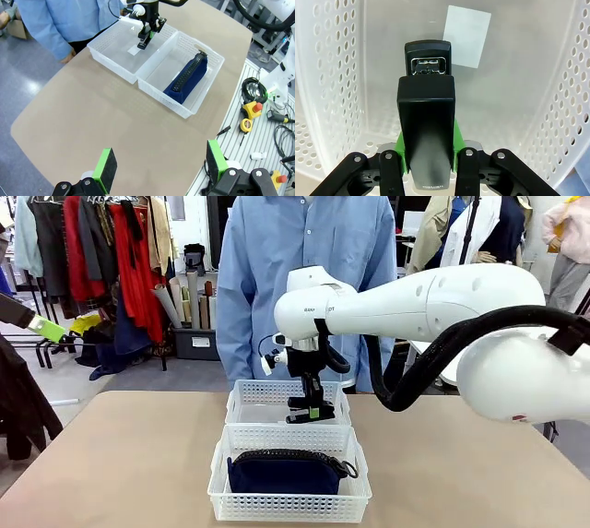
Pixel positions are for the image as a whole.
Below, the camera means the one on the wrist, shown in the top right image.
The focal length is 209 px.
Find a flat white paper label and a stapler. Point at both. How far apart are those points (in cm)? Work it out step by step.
Flat white paper label: pixel (467, 37), depth ≈ 17.0 cm
Stapler: pixel (427, 119), depth ≈ 9.5 cm
Gap across the image ≈ 6.2 cm
Depth gap = 17.0 - 9.5 = 7.5 cm
Total distance = sqrt(gap across the image^2 + depth gap^2) = sqrt(6.2^2 + 7.5^2) = 9.7 cm
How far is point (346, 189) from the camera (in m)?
0.082
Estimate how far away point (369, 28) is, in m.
0.177
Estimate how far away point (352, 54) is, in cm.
17.1
